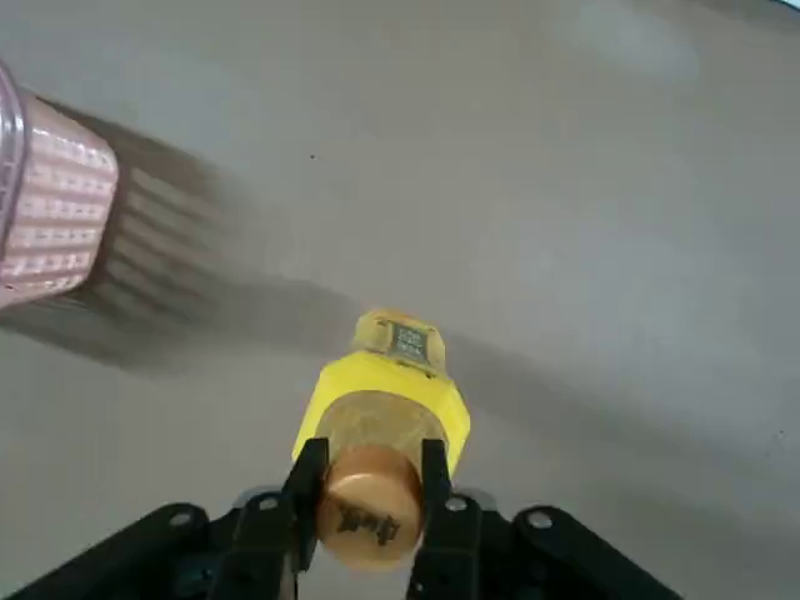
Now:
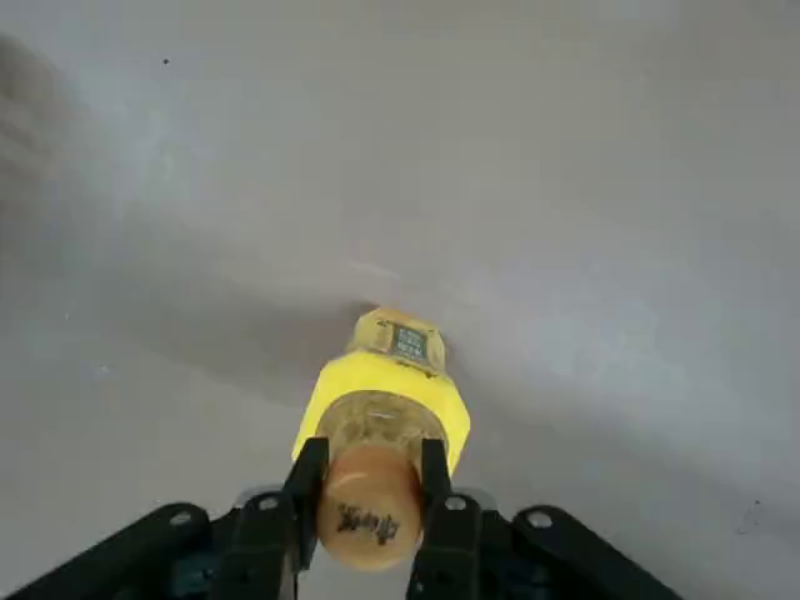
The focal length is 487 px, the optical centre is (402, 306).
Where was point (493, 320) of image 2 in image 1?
[571, 320]
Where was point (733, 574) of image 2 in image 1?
[763, 486]
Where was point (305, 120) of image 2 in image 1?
[420, 188]
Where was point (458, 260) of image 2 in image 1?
[542, 279]
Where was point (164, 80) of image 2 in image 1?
[314, 171]
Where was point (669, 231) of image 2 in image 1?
[700, 238]
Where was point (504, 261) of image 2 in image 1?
[576, 275]
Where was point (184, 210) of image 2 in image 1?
[339, 266]
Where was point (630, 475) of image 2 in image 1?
[682, 422]
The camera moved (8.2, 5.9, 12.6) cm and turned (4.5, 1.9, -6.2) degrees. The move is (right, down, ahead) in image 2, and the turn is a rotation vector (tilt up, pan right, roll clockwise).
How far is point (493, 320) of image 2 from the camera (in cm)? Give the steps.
Same point in image 1: (571, 320)
Lens distortion: small
Corrected for the turn = (571, 320) rotated by (-4.5, -1.9, 6.2) degrees = (550, 375)
Shift in x = 550 - 493 = 57 px
Pixels from centre = 550 - 402 = 148 px
Depth = (focal length · move right - pixels from centre · move ahead) / shift = (487 · 8.2 - 148 · 12.6) / 57 = (3993.4 - 1864.8) / 57 = 2128.6 / 57 = 37.3 cm
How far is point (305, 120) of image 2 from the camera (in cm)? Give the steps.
Same point in image 1: (420, 188)
Lens distortion: small
Corrected for the turn = (420, 188) rotated by (-4.5, -1.9, 6.2) degrees = (414, 230)
Shift in y = 230 - 120 = 110 px
Pixels from centre = 230 - 306 = -76 px
Depth = (focal length · move down - pixels from centre · move ahead) / shift = (487 · 5.9 - (-76) · 12.6) / 110 = (2873.3 - (-957.6)) / 110 = 3830.9 / 110 = 34.8 cm
